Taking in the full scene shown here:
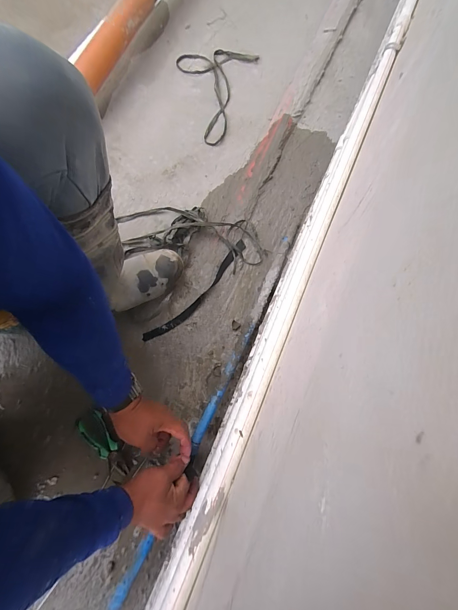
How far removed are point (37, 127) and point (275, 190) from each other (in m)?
0.629

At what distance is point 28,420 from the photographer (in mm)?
706

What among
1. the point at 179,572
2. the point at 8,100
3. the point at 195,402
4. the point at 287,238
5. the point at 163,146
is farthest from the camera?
the point at 163,146

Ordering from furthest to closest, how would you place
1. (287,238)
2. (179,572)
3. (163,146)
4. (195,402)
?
(163,146) → (287,238) → (195,402) → (179,572)

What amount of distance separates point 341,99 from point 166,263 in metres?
0.777

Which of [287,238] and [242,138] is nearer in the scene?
[287,238]

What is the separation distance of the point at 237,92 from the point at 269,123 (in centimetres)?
17.4

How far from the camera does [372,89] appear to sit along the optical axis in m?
0.574

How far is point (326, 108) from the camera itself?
2.849 ft

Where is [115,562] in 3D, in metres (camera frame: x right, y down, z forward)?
(-0.229, 0.513, 0.607)

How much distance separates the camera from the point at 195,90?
0.891 meters

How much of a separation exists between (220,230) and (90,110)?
463mm

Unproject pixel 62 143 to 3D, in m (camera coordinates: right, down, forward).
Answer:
(-0.194, -0.190, 0.315)

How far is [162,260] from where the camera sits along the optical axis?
67.5 cm

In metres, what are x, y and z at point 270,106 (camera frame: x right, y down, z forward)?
(0.134, -0.649, 0.890)

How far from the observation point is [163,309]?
714 mm

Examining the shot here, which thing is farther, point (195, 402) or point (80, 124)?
point (195, 402)

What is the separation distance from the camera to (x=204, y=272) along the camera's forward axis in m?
0.737

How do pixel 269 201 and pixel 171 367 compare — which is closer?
pixel 171 367

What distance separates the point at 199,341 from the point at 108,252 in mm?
298

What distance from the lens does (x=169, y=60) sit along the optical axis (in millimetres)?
896

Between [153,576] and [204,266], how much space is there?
2.166 ft

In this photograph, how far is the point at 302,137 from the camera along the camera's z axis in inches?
33.41
